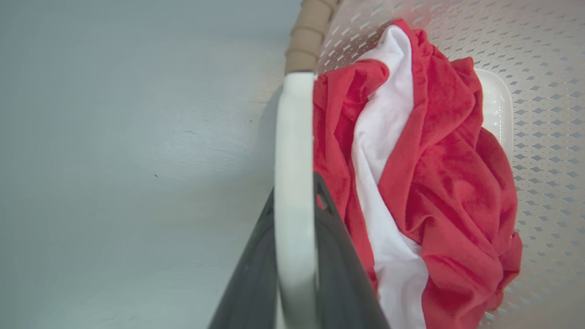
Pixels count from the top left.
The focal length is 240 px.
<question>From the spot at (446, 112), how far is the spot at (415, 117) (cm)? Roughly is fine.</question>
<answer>2 cm</answer>
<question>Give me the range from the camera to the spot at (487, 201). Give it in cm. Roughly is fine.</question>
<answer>15 cm</answer>
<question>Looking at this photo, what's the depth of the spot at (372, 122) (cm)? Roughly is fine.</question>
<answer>16 cm</answer>
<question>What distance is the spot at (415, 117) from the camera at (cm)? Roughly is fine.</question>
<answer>16 cm</answer>
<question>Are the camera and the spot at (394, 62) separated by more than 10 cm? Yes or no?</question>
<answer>Yes</answer>
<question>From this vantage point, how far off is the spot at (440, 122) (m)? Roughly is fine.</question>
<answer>0.16 m</answer>
